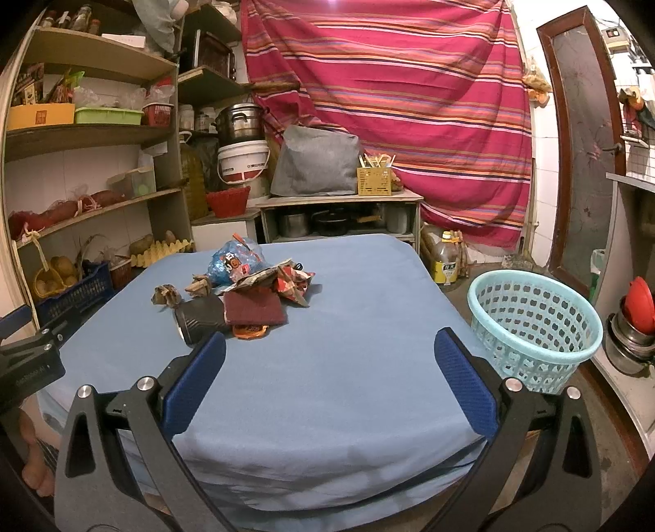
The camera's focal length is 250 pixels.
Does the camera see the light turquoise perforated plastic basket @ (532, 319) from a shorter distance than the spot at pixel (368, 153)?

yes

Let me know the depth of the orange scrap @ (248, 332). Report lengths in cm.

33.0

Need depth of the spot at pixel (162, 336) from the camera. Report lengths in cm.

32.9

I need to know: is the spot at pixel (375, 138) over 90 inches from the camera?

no

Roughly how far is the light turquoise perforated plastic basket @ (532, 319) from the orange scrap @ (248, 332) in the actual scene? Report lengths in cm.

52.0

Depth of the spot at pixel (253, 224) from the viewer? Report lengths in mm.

1166

